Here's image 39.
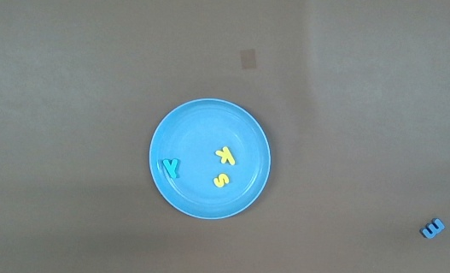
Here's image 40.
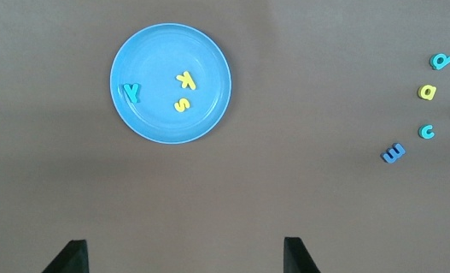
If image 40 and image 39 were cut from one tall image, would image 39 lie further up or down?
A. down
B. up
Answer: B
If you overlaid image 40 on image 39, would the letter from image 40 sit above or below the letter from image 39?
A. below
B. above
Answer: B
